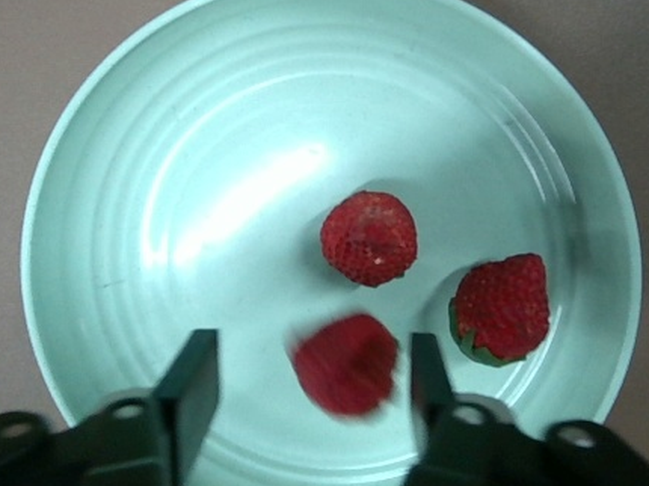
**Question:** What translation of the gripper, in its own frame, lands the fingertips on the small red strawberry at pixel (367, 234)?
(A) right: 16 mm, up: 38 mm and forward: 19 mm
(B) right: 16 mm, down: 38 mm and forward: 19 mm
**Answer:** A

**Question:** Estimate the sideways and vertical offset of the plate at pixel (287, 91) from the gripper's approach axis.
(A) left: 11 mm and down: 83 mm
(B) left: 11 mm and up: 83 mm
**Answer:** B

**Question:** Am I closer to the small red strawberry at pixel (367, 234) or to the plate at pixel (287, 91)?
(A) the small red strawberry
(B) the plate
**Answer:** A

